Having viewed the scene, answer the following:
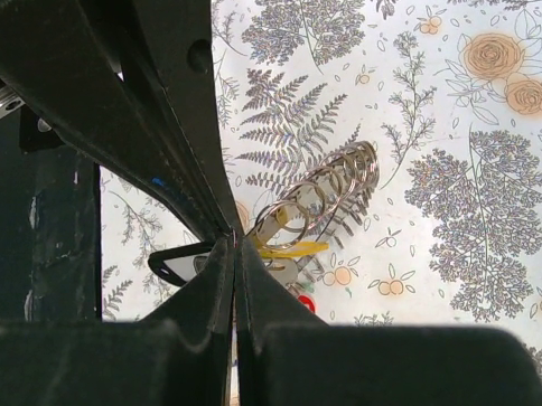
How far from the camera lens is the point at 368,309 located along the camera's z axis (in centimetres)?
30.9

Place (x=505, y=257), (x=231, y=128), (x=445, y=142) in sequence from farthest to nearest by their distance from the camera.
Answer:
(x=231, y=128), (x=445, y=142), (x=505, y=257)

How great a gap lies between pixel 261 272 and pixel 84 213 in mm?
321

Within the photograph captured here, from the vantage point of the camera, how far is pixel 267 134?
0.36 metres

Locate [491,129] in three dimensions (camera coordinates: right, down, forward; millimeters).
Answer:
(156, -53, 322)

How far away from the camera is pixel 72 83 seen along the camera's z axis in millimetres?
92

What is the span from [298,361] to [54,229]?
406mm

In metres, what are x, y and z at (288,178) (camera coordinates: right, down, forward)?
(0.013, -0.019, 0.347)

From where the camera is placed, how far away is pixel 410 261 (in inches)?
12.26

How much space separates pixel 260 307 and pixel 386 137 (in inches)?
10.82

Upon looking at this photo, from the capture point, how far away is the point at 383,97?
1.135 ft

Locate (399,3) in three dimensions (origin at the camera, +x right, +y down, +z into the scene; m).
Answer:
(0.105, -0.164, 0.364)

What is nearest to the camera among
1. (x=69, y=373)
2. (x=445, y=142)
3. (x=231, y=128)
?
(x=69, y=373)

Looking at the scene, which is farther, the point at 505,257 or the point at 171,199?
the point at 505,257

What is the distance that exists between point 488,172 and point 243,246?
0.24 metres

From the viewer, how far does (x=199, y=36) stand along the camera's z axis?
0.11 metres

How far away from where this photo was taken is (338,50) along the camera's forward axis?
36.6 cm

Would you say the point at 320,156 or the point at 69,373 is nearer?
the point at 69,373

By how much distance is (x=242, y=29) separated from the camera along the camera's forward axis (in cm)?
39.4

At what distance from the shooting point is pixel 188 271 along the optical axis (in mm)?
173

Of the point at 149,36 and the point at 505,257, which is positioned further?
the point at 505,257

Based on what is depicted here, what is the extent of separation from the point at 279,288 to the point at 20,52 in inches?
2.77

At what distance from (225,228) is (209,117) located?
45mm
